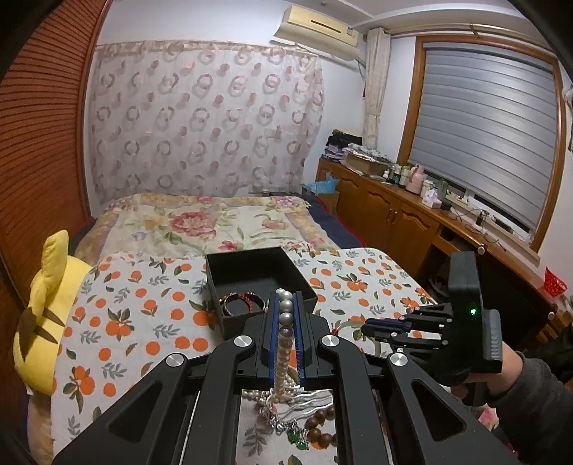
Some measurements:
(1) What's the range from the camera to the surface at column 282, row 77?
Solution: About 168.6 cm.
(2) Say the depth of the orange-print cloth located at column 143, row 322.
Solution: About 25.1 cm.
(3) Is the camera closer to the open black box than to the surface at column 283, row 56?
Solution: Yes.
